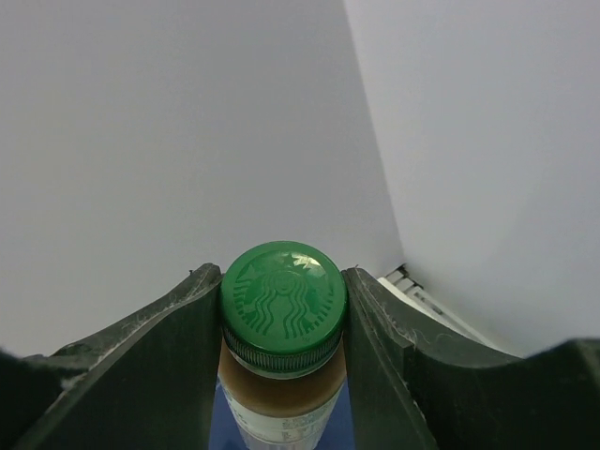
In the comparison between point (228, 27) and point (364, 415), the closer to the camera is point (364, 415).
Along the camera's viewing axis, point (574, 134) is 37.1 centimetres out.
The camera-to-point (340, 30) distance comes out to 55.3 centimetres.
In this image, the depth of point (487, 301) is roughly 63.5 centimetres.
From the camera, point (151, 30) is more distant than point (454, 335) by 35.7 centimetres.
